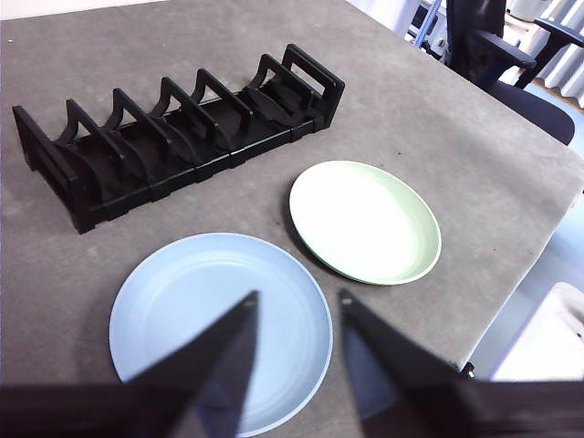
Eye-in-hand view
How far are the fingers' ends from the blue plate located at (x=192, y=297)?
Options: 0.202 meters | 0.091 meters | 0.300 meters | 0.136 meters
0.300 meters
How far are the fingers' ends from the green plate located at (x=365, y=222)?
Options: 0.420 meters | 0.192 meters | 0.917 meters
0.420 meters
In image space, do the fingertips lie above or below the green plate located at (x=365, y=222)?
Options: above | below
below
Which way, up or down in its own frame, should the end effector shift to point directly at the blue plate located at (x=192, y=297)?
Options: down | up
down
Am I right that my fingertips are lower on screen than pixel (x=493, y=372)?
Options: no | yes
no
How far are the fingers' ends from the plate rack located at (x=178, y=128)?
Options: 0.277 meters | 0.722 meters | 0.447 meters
0.447 meters
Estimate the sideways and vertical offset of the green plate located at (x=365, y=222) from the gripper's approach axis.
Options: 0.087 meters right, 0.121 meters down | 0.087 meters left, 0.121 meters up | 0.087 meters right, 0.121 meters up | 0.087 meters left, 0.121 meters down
0.087 meters right, 0.121 meters down
